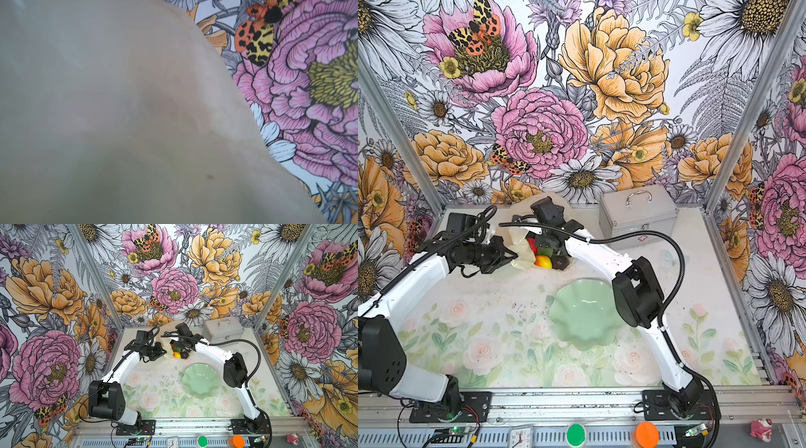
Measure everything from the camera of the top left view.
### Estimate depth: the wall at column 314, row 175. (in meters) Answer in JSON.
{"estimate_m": 0.247}

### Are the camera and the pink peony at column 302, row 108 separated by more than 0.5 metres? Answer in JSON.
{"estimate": false}

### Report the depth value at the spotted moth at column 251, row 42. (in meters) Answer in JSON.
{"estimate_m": 0.260}

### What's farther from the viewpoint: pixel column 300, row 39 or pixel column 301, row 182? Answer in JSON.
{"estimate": "pixel column 301, row 182"}

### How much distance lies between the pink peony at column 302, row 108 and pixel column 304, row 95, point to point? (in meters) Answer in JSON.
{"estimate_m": 0.022}

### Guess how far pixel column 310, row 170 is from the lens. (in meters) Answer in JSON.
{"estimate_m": 0.249}

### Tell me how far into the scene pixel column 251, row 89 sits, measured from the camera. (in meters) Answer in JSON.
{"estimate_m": 0.280}

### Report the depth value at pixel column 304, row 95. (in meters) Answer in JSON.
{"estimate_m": 0.229}

